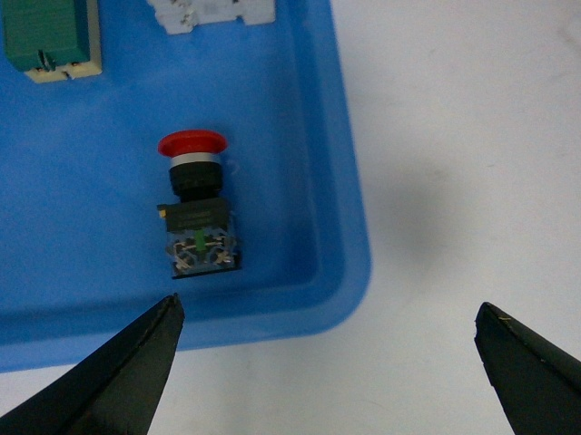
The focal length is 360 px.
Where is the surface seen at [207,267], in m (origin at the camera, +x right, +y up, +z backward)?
(-0.041, -0.022, -0.179)

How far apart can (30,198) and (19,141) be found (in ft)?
0.129

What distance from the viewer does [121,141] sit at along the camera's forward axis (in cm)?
23.0

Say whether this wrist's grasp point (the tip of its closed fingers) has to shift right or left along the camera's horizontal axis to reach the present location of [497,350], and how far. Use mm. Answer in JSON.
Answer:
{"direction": "right", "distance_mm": 43}

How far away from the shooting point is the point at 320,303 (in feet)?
0.594

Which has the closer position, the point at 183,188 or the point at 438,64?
the point at 183,188

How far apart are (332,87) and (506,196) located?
128 millimetres

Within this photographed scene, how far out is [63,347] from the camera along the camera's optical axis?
18.0 centimetres

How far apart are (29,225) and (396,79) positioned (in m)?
0.253

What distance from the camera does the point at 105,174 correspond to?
0.227m

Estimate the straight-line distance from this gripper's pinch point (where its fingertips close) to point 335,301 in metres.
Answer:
0.082

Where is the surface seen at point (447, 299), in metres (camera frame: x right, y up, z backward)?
(0.093, -0.045, -0.213)

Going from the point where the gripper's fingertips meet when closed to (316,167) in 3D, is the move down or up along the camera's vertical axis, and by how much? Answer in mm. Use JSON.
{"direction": "up", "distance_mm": 54}

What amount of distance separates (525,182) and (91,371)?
0.250 metres

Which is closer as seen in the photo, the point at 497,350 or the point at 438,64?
the point at 497,350

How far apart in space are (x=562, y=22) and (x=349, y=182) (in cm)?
20.6

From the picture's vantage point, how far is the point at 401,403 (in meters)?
0.203

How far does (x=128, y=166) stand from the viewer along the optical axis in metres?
0.227

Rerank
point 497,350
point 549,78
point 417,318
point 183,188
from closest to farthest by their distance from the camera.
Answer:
point 497,350
point 183,188
point 417,318
point 549,78

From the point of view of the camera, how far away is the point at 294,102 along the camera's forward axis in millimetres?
232

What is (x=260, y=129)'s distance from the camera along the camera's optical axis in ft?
0.752

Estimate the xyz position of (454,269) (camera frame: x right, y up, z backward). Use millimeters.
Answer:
(98, -28, -216)

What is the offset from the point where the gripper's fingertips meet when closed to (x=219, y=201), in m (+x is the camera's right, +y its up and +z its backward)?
(-0.045, 0.032, -0.083)

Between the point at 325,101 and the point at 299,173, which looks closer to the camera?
the point at 325,101

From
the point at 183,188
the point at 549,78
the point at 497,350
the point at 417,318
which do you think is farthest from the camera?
the point at 549,78

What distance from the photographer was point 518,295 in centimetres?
21.3
